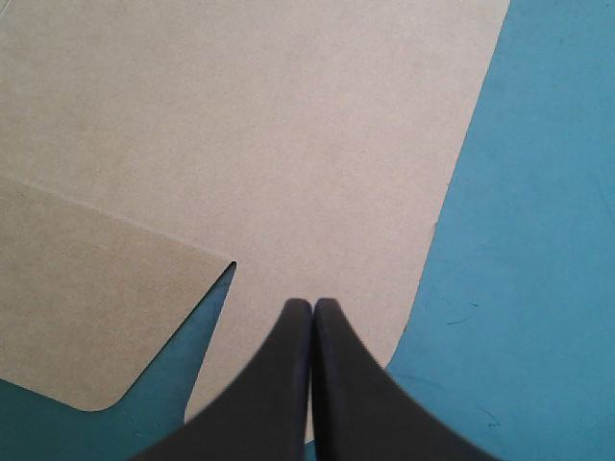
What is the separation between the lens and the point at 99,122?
0.27m

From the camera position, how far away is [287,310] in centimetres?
11.0

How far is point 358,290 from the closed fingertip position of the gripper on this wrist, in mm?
146

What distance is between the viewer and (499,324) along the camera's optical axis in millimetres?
268

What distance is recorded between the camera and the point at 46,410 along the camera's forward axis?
0.24 m

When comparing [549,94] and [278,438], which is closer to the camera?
[278,438]

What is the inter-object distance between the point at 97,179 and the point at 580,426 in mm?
298

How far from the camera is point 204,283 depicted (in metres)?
0.26

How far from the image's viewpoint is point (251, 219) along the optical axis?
267 mm

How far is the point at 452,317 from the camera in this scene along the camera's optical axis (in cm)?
26.6

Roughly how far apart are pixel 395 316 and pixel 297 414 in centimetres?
20.1

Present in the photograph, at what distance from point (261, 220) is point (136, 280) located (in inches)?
2.91

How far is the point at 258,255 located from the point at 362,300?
6.3 centimetres

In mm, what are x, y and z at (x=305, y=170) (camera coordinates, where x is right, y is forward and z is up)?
(-1, 275, 22)

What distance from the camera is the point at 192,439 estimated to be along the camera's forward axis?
2.49 inches

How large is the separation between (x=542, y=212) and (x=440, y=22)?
13.3 centimetres

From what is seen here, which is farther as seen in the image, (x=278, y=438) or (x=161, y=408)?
(x=161, y=408)

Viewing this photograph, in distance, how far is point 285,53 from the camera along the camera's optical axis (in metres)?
0.29

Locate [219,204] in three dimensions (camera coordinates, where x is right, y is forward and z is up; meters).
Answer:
(-0.049, 0.267, 0.002)

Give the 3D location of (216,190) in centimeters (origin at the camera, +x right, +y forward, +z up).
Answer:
(-5.1, 26.8, 1.0)

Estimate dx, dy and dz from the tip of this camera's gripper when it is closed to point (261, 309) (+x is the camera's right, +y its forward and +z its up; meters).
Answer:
(-0.026, 0.136, -0.023)

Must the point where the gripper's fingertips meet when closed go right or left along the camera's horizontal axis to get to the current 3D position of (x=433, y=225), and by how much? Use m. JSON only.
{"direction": "right", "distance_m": 0.072}

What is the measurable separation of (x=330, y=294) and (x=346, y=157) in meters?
0.08

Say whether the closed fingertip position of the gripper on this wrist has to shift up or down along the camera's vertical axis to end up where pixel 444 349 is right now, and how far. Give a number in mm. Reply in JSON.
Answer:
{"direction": "down", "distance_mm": 46}
